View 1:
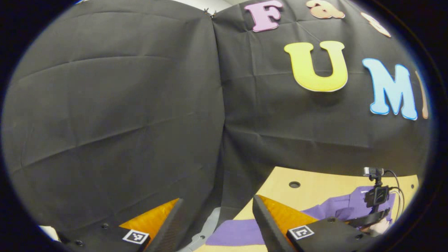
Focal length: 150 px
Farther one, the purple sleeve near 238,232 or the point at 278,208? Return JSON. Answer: {"value": "purple sleeve near 238,232"}
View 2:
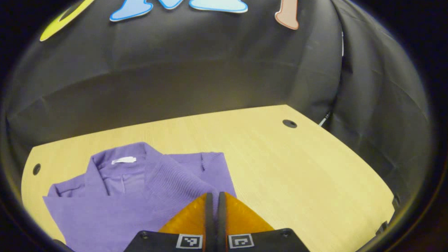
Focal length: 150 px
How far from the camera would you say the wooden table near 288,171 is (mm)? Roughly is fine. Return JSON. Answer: {"value_mm": 270}
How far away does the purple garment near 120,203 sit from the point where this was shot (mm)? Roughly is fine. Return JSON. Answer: {"value_mm": 159}
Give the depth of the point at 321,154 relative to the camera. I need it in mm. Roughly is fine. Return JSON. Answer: {"value_mm": 321}
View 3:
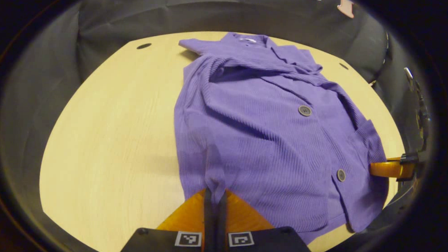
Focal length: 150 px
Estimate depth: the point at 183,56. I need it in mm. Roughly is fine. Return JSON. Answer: {"value_mm": 341}
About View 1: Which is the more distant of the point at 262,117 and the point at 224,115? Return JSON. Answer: {"value": "point at 224,115"}
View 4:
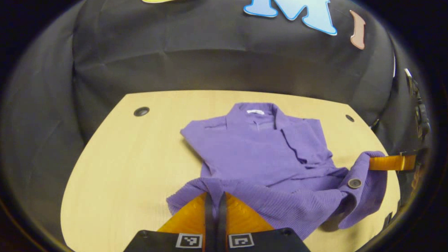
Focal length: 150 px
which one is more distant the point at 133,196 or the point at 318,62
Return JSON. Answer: {"value": "point at 318,62"}
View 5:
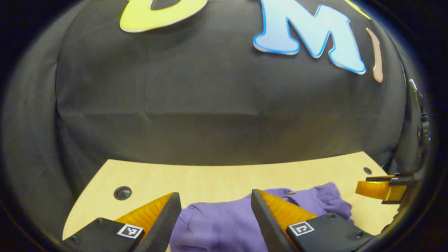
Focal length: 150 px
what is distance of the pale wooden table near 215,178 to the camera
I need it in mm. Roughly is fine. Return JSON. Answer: {"value_mm": 382}
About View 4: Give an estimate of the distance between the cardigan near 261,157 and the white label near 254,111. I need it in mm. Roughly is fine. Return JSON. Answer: {"value_mm": 193}
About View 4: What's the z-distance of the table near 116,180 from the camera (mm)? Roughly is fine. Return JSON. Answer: {"value_mm": 235}
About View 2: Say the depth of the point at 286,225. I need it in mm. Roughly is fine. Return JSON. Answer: {"value_mm": 161}
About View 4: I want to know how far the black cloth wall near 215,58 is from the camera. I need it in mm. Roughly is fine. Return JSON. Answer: {"value_mm": 489}
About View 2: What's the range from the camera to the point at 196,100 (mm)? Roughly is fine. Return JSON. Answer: {"value_mm": 437}
